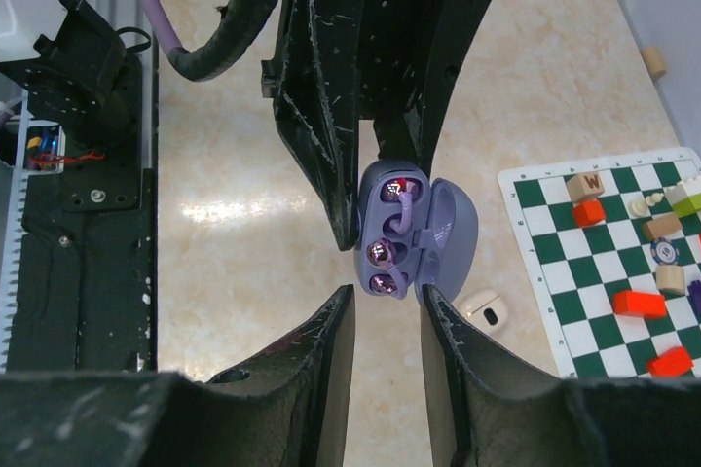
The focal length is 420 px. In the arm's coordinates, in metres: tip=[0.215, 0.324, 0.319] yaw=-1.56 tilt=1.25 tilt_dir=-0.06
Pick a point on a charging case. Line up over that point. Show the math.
Charging case: pixel (437, 245)
Spot straight below the gripper: (331, 364)
Error right in the picture ≈ 0.020 m
Error up in the picture ≈ 0.023 m
Picture right, in the arm's axes = (cos(yaw), sin(yaw)) = (cos(-1.56), sin(-1.56)) = (0.011, -1.000)
Picture up, in the arm's axes = (-sin(yaw), cos(yaw)) = (1.000, 0.011)
Move = error right × picture right + error up × picture up = 0.020 × (0.011, -1.000) + 0.023 × (1.000, 0.011) = (0.023, -0.020) m
Target = tip + move = (0.215, 0.324) + (0.023, -0.020) = (0.238, 0.304) m
Length of the move = √(0.023² + (-0.020)²) = 0.030 m
Lined up before moving (within 0.02 m)? 0.030 ≥ 0.02, so no
